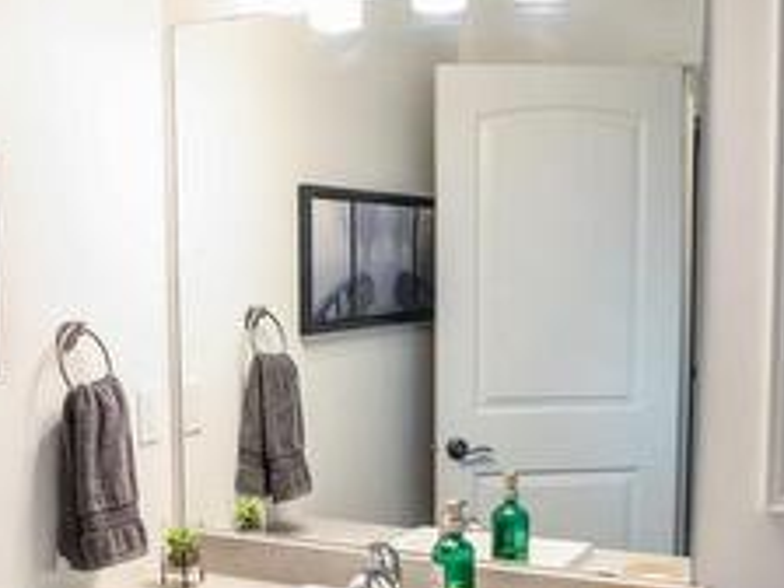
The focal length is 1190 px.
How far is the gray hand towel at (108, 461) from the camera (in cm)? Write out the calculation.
Endpoints: (81, 382), (108, 567)
True span ≈ 37.5 cm
Apparent span = sqrt((108 - 81)^2 + (567 - 382)^2) = 187 px
Distance from the camera = focal length * true span / apparent span = 1190 * 37.5 / 187 = 238.6 cm
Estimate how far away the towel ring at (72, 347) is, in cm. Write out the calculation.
Endpoints: (75, 319), (94, 380)
True span ≈ 12.9 cm
Apparent span = sqrt((94 - 75)^2 + (380 - 319)^2) = 64 px
Distance from the camera = focal length * true span / apparent span = 1190 * 12.9 / 64 = 239.9 cm
